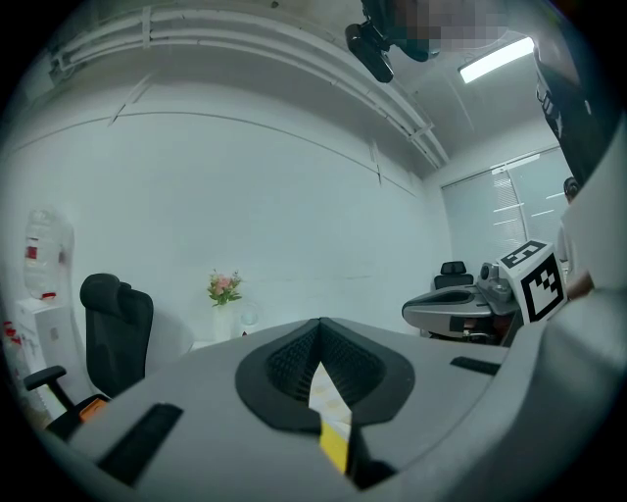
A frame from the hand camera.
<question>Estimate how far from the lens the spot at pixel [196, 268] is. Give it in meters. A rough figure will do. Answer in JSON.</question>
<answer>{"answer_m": 0.62}</answer>
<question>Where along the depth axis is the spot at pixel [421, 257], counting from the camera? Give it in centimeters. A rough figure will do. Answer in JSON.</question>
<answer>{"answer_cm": 163}</answer>
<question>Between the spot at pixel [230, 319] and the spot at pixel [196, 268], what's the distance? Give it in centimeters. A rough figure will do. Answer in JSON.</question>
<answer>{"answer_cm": 31}</answer>
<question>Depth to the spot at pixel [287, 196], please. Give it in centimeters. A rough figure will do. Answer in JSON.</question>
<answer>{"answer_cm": 90}</answer>
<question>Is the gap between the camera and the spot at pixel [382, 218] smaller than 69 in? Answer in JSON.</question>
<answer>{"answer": true}</answer>
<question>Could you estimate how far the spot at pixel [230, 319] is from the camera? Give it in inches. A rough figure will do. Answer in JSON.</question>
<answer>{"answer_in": 23}</answer>
